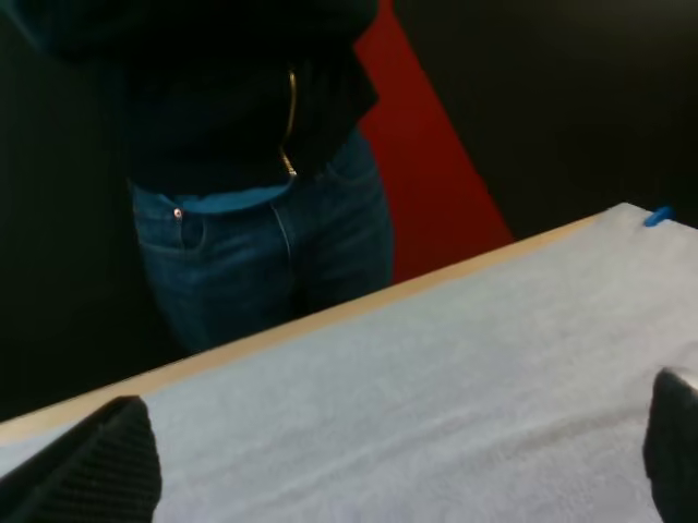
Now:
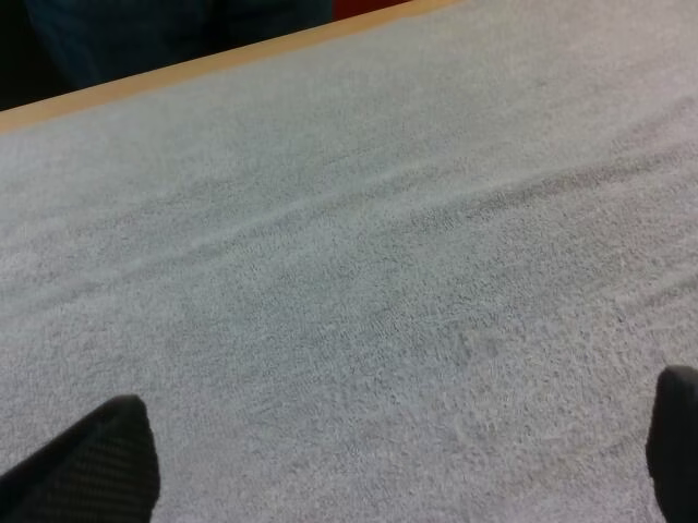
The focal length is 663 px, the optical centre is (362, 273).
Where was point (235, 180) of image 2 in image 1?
[316, 430]
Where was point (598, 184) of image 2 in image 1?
[616, 424]
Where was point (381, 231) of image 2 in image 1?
[435, 472]
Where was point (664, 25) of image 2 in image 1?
[669, 275]
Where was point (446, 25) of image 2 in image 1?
[484, 285]
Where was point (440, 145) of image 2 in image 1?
[482, 392]
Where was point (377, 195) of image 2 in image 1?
[431, 439]
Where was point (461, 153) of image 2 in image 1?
[500, 398]
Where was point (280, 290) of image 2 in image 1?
out of view
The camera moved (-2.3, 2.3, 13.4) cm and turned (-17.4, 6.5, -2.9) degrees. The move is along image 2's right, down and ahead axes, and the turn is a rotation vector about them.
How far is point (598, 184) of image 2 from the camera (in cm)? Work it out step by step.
Same point in image 1: (616, 424)
Lens distortion: small
With the camera's turn undone = (616, 424) rotated by (17.4, -6.5, 2.9) degrees = (525, 228)
Disparity in x = 525 - 598 = -73 px
Pixels from centre = 525 - 362 = 163 px
Depth = (focal length * move right - pixels from centre * move ahead) / disparity = (663 * (-2.3) - 163 * 13.4) / (-73) = (-1524.9 - 2184.2) / (-73) = -3709.1 / (-73) = 50.8 cm
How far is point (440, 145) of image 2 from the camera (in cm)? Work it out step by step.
Same point in image 1: (482, 392)
Lens distortion: small
With the camera's turn undone = (482, 392) rotated by (17.4, -6.5, 2.9) degrees = (403, 192)
Disparity in y = 192 - 145 = 47 px
Pixels from centre = 192 - 273 = -81 px
Depth = (focal length * move down - pixels from centre * move ahead) / disparity = (663 * 2.3 - (-81) * 13.4) / 47 = (1524.9 - (-1085.4)) / 47 = 2610.3 / 47 = 55.5 cm
